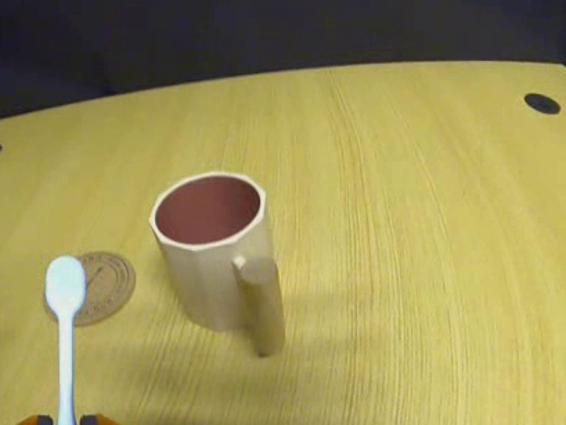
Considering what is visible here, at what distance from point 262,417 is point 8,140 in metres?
0.62

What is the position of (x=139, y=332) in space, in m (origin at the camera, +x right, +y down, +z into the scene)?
(-0.108, 0.108, 0.328)

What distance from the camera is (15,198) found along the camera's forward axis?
0.49 meters

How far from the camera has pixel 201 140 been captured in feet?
1.74

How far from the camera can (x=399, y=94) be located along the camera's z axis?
1.811 ft

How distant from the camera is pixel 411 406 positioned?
0.27 meters

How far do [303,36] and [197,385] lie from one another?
497mm

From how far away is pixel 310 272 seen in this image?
1.195ft

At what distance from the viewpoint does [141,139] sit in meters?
0.56

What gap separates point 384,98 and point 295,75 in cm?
14.2

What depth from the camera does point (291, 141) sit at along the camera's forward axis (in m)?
0.50

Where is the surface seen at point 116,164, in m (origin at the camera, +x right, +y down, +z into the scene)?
(-0.201, -0.069, 0.519)

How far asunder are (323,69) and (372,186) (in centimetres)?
26.8

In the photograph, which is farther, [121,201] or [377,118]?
[377,118]

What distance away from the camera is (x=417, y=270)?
0.35 m

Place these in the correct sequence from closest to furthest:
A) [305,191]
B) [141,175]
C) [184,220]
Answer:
[184,220] < [305,191] < [141,175]

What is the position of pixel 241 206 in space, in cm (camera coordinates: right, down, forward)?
(-3.1, -0.4, 32.9)

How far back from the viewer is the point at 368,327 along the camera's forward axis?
319 mm

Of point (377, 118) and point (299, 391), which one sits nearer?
point (299, 391)

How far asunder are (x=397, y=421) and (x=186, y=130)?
0.44m

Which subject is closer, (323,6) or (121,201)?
(121,201)

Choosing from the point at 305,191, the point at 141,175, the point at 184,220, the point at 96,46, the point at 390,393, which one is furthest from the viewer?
the point at 96,46

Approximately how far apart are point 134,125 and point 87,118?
100mm
